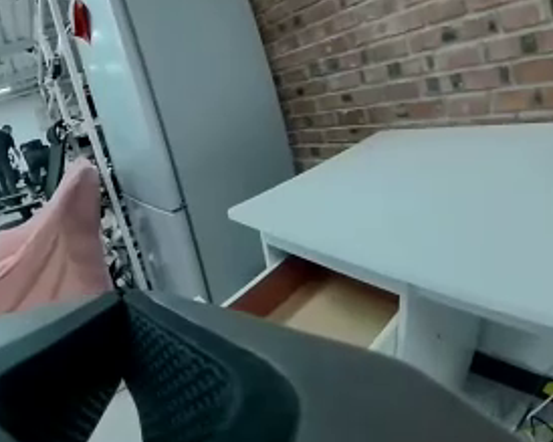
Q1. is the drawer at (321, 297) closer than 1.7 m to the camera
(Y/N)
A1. Y

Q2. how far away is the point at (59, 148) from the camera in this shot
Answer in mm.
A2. The point at (59, 148) sits about 1709 mm away.

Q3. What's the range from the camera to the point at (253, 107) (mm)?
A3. Maybe 1041 mm.

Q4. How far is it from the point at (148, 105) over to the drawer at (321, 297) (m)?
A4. ~0.662 m

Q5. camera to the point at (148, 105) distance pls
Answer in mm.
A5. I'd say 766 mm.

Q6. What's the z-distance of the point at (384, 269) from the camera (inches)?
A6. Close to 16.6 in.

